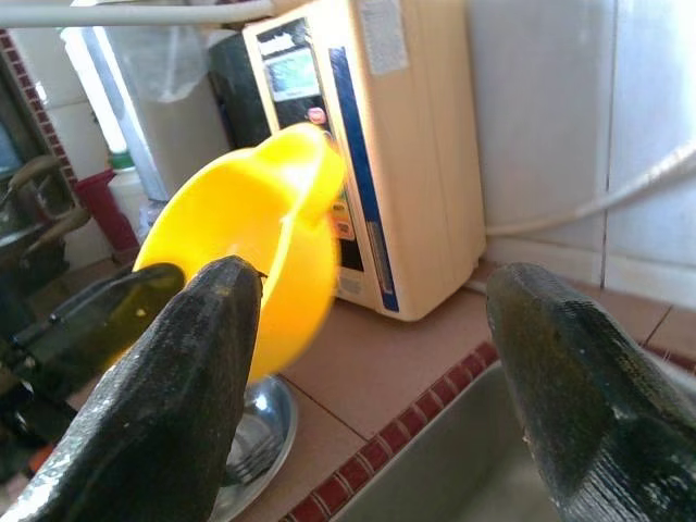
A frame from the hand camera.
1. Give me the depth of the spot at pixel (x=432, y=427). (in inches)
13.0 inches
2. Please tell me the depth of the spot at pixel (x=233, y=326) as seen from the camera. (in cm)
7.8 centimetres
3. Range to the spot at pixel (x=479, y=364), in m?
0.365 metres
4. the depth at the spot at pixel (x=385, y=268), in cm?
38.0 centimetres
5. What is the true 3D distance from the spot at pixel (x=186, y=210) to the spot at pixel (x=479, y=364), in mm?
263 millimetres
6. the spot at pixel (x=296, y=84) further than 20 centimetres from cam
yep
